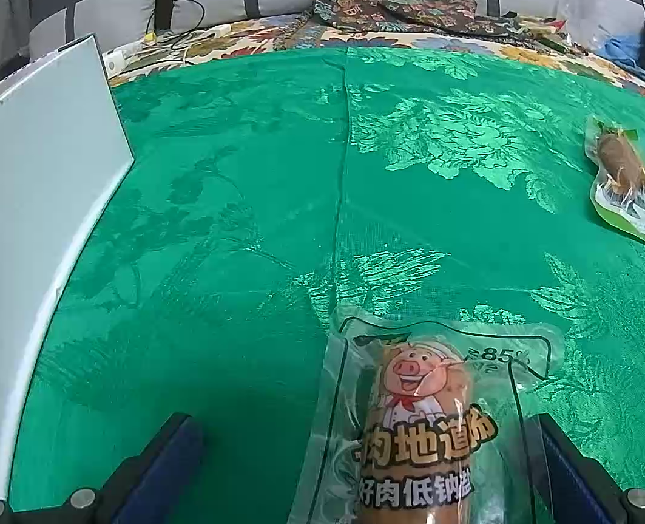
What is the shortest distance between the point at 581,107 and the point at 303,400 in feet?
1.162

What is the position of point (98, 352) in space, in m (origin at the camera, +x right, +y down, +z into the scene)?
(-0.095, 0.034, 0.134)

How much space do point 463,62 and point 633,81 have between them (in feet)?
2.543

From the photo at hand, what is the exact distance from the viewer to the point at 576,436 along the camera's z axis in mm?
95

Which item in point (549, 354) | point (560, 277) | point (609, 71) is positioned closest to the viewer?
point (549, 354)

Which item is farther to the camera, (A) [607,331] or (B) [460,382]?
(A) [607,331]

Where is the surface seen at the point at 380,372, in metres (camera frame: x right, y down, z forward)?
(0.016, 0.030, 0.098)

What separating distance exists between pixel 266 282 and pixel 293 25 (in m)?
0.843

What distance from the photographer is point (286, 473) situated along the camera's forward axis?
3.90 inches

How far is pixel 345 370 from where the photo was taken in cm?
12.1

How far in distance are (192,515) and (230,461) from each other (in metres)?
0.023

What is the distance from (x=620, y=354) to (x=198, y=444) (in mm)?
161

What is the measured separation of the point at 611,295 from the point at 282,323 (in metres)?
0.145

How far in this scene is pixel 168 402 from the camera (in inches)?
4.63

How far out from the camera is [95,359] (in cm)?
13.1

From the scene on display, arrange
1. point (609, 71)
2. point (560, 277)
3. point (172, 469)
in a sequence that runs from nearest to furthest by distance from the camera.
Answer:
point (172, 469) → point (560, 277) → point (609, 71)

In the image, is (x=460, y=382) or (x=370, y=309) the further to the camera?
(x=370, y=309)

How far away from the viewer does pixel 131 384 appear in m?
0.123

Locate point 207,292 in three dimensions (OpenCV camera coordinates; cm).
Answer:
(-4.8, 1.2, 14.9)

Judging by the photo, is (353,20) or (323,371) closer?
(323,371)

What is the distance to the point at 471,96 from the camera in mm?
269

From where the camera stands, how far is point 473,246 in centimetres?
15.5

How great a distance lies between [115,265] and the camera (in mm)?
167
